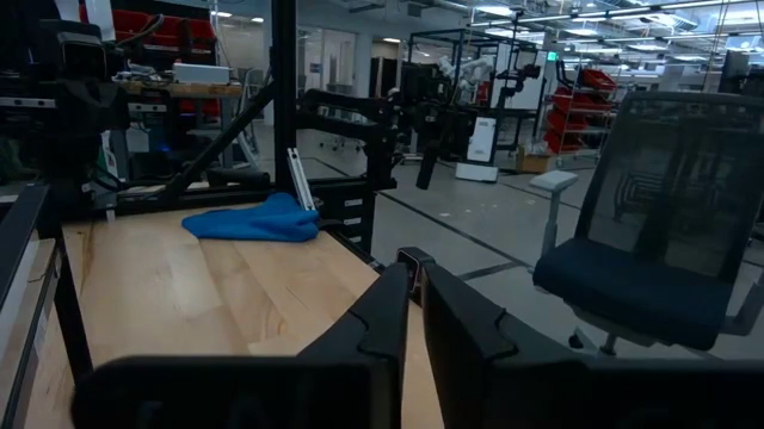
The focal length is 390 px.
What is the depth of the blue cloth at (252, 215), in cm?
68.8
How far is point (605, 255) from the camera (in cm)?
110.8
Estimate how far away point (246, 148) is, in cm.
264.3
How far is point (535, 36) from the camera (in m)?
5.030
